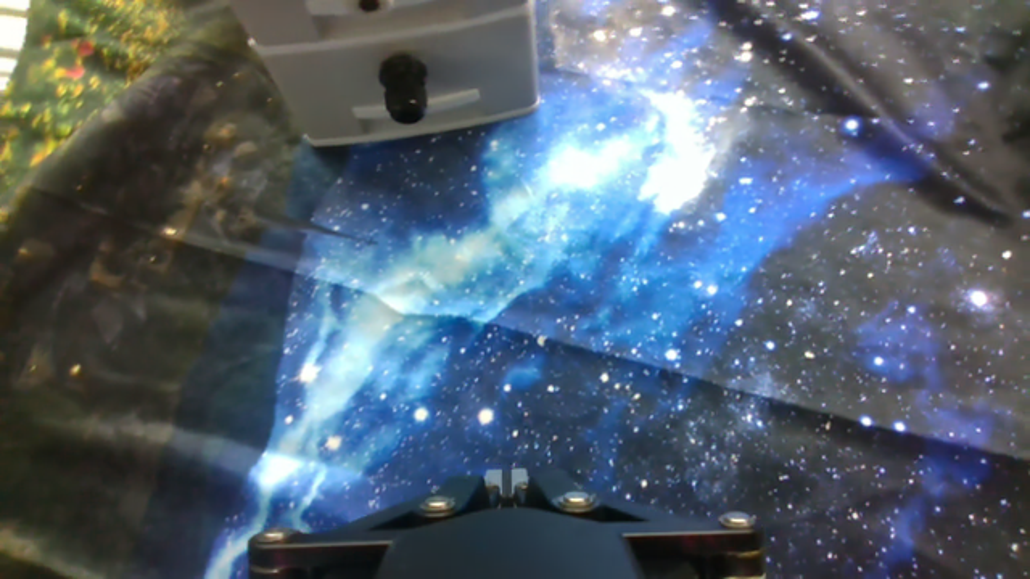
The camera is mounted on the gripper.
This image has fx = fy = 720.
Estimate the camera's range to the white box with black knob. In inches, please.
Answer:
The depth is 17.7 inches.
